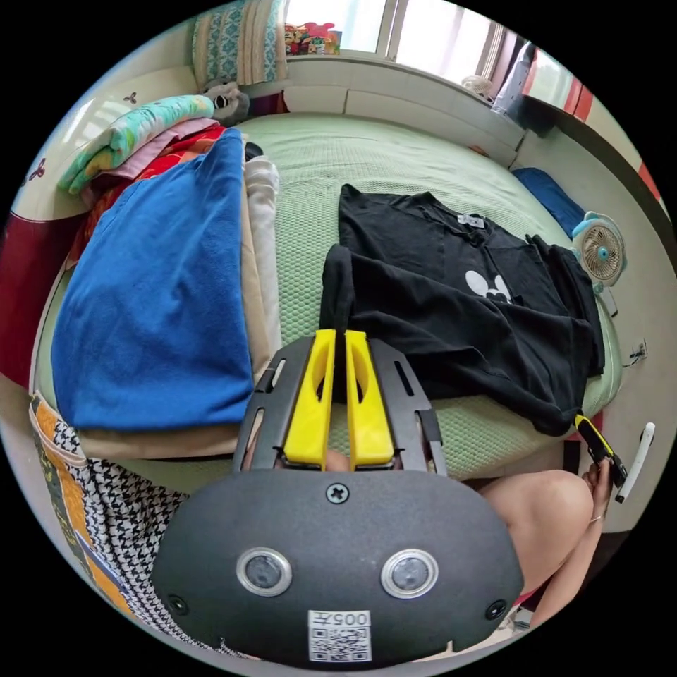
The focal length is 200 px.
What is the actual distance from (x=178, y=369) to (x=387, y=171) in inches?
19.16

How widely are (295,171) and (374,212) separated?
7.94 inches

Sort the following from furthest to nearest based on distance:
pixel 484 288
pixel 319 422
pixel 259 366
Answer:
pixel 484 288 > pixel 259 366 > pixel 319 422

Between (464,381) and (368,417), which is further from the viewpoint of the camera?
(464,381)

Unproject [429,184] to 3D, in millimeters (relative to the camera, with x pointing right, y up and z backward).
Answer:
(190, 346, -324)

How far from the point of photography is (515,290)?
24.7cm

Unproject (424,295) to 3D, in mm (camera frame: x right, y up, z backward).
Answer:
(92, 53, -207)

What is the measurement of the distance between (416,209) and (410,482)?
1.190 ft

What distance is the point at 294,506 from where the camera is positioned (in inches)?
1.68

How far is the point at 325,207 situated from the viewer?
0.818 ft

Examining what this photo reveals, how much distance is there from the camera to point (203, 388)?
0.115m

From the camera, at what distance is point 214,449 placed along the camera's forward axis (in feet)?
0.387

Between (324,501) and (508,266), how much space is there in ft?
1.353

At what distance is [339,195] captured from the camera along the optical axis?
26.5 centimetres

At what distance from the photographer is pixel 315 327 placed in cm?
19.3

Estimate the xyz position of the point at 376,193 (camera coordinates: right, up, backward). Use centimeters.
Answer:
(5.7, 25.2, -27.5)

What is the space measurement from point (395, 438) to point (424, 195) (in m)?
0.384

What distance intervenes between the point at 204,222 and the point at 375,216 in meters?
0.226

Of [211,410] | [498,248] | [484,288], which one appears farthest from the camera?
[498,248]

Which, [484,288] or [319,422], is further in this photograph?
[484,288]

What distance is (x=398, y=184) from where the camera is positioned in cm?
29.8

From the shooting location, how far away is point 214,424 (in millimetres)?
110

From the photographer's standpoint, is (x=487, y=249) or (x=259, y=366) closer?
(x=259, y=366)
